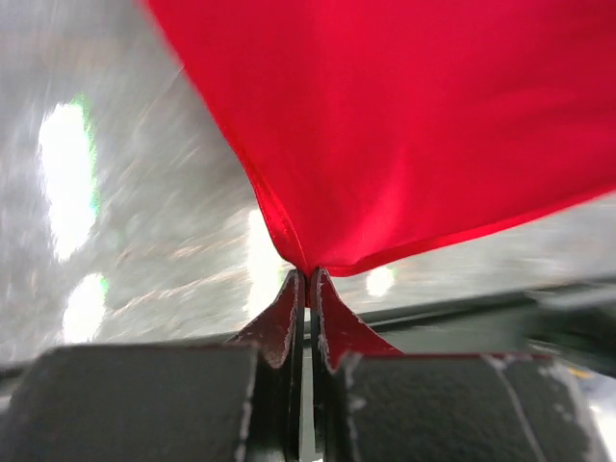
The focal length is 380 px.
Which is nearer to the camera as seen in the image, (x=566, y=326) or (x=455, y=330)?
(x=455, y=330)

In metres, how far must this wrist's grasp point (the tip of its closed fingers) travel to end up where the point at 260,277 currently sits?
0.130

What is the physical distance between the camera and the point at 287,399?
0.160 ft

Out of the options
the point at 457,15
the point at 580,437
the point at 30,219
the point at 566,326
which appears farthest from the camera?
the point at 566,326

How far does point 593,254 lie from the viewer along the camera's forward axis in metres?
0.421

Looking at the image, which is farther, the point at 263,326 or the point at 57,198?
the point at 57,198

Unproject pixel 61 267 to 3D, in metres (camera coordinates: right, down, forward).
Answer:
(-0.150, 0.020, 0.222)

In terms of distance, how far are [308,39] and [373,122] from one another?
0.065 metres

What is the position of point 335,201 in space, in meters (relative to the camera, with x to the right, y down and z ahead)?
(0.014, -0.020, 0.238)

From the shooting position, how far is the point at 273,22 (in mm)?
218

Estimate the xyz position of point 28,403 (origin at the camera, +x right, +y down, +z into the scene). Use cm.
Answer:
(-2.4, 1.4, 3.1)

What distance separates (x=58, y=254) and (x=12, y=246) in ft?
0.072

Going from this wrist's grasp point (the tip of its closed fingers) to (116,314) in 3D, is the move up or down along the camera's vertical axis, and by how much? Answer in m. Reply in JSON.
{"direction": "down", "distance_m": 0.034}

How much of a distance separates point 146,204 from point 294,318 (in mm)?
172

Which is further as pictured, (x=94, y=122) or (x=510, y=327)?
(x=510, y=327)

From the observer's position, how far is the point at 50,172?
20.9cm

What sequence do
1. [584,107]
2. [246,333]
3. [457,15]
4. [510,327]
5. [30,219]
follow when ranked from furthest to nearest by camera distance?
1. [510,327]
2. [584,107]
3. [457,15]
4. [30,219]
5. [246,333]

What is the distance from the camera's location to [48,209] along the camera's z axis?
0.213 m

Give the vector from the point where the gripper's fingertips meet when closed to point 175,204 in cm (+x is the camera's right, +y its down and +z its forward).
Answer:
(-8.5, -3.7, 8.9)

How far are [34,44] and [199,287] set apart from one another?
0.536ft

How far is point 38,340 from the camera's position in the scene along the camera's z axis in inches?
8.96

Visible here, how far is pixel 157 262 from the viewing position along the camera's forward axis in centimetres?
24.3

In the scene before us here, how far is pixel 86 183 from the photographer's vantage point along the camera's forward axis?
0.711 feet

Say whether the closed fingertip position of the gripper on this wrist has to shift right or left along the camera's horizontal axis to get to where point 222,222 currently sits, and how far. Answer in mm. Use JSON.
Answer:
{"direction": "left", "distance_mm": 59}

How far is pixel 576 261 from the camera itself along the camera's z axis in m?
0.412

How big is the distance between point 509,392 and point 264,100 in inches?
8.67

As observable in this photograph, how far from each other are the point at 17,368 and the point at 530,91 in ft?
1.302
